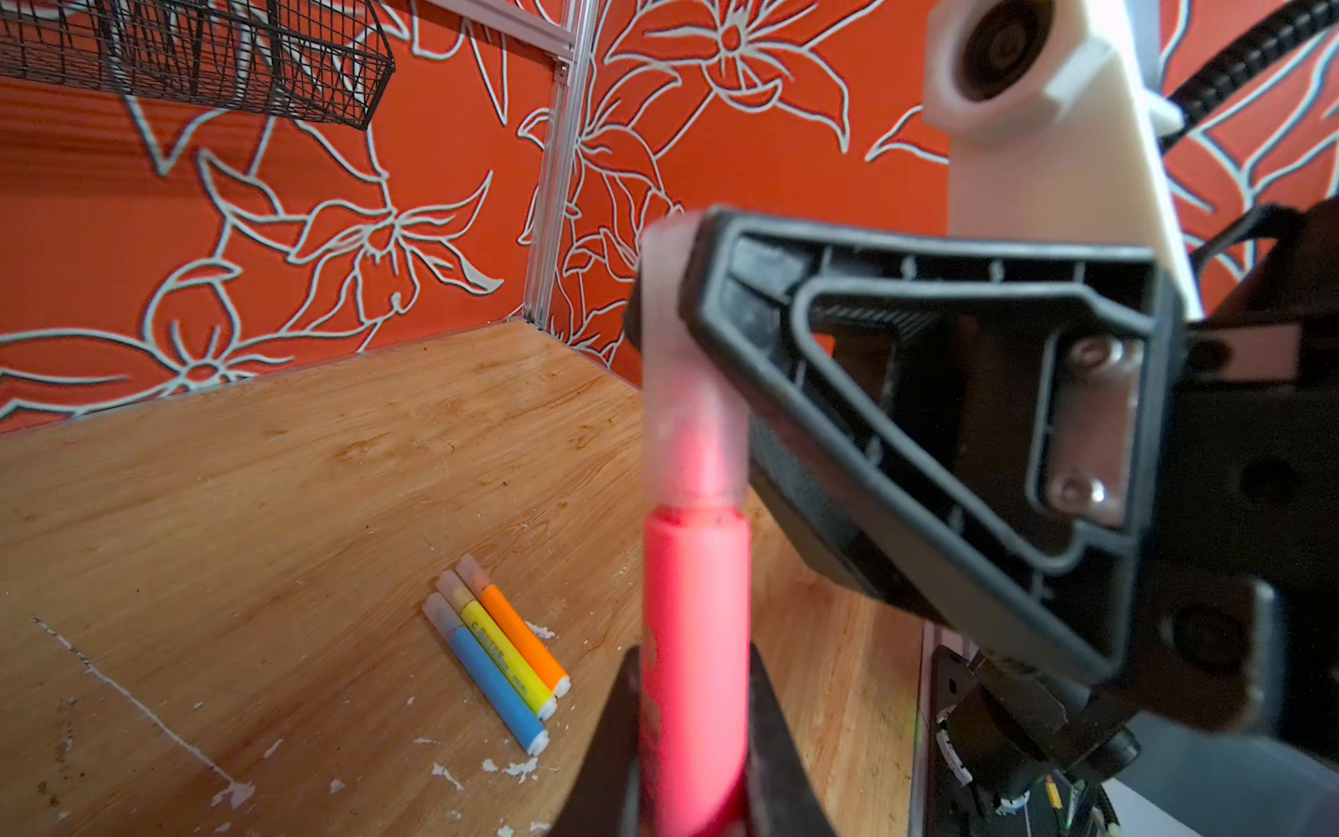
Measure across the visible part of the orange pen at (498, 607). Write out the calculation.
Real size ~ 13.4 cm
Edge pixels: (460, 559), (566, 692)
Size in the image = sqrt((566 - 460)**2 + (692 - 559)**2) = 170 px
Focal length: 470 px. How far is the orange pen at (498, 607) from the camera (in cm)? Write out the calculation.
Distance = focal length * real size / size in the image = 470 * 13.4 / 170 = 37.0 cm
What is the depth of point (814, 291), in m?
0.061
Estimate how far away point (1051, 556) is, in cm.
6.8
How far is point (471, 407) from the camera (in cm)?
57.4
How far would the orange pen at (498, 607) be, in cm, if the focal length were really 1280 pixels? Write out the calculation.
Distance = focal length * real size / size in the image = 1280 * 13.4 / 170 = 100.9 cm
